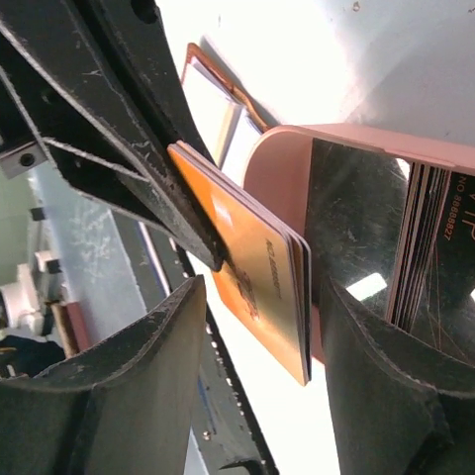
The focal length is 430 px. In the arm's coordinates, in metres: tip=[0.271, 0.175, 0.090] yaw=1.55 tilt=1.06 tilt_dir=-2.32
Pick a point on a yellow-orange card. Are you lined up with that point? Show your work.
Yellow-orange card: at (257, 284)
Where the gripper would land if lowered vertically: (380, 252)
Offset right in the picture: about 0.011 m (as if seen from straight overhead; perspective puts the point's pixel left of the landing spot)
Offset up in the picture: about 0.006 m (as if seen from straight overhead; perspective puts the point's pixel below the landing spot)
Picture right, in the arm's axes = (cos(yaw), sin(yaw)) = (cos(1.55), sin(1.55)) = (0.021, 1.000)
Picture up, in the arm's axes = (-sin(yaw), cos(yaw)) = (-1.000, 0.021)
Move = offset right * picture right + offset up * picture up = 0.011 * (0.021, 1.000) + 0.006 * (-1.000, 0.021) = (-0.006, 0.011) m
New position = tip + move = (0.271, 0.175) + (-0.006, 0.011) = (0.265, 0.186) m
Distance to move = sqrt((-0.006)^2 + 0.011^2) = 0.013 m
Lined up (within 0.02 m)? 0.013 < 0.02, so yes
